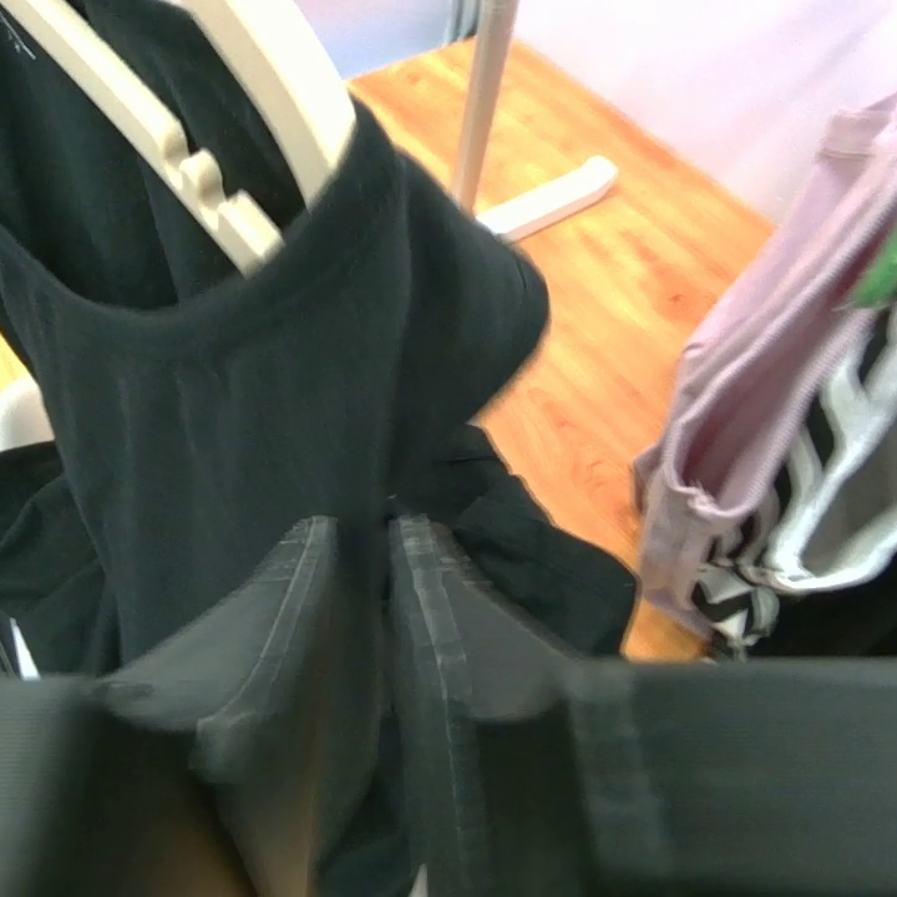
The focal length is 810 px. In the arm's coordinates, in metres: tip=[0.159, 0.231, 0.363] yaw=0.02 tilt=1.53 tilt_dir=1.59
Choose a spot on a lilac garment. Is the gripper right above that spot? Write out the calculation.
Lilac garment: at (768, 344)
Going straight down, the gripper lands at: (363, 538)
Offset right in the picture: about 0.149 m
Offset up in the picture: about 0.126 m
Picture right, in the arm's axes = (cos(yaw), sin(yaw)) = (cos(0.02), sin(0.02)) = (1.000, 0.020)
Picture up, in the arm's axes = (-sin(yaw), cos(yaw)) = (-0.020, 1.000)
Move = offset right * picture right + offset up * picture up = 0.149 * (1.000, 0.020) + 0.126 * (-0.020, 1.000) = (0.146, 0.129) m
Target = tip + move = (0.159, 0.231) + (0.146, 0.129) = (0.305, 0.360) m
Distance to move = sqrt(0.146^2 + 0.129^2) = 0.195 m
Lined up (within 0.02 m)? 0.195 >= 0.02, so no
